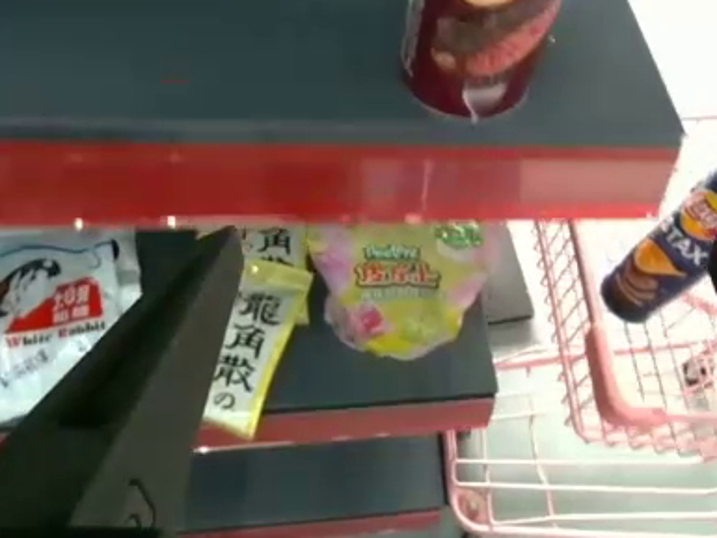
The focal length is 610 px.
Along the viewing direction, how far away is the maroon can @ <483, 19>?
It's roughly 9.5 in from the lens.
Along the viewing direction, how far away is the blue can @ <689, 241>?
It's roughly 19.9 in from the lens.
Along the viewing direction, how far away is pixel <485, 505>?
It's roughly 38.8 in from the lens.
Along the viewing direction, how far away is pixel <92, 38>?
It's roughly 12.2 in from the lens.
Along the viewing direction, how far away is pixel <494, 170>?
It's roughly 11.6 in from the lens.
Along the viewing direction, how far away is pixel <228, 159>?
It's roughly 11.1 in from the lens.
